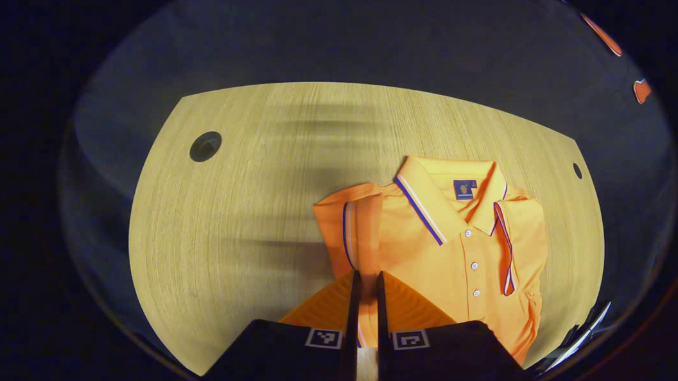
Operator: Figure out whether the spot at <434, 147> or the spot at <366, 256> is nearer the camera.
Robot: spot at <366, 256>
Operator: Figure out whether the spot at <465, 88> or the spot at <316, 215> is nearer the camera.
Robot: spot at <316, 215>
Operator: Figure out whether the spot at <431, 328> or the spot at <232, 103> is nearer the camera.
Robot: spot at <431, 328>
Operator: Tell me how far into the scene the spot at <335, 95> sits, measured from the camera. I need it in millimeters. Roughly is fine. Digits only.
Robot: 311
Operator: How far are the spot at <316, 215> and the spot at <335, 95> from each other? I need it in millimeters. Roughly is fine. Digits only.
Robot: 227
Operator: Estimate the real-world distance between the spot at <366, 256> and the spot at <431, 328>. I need it in millimeters. Roughly is fine. Digits only.
Robot: 84
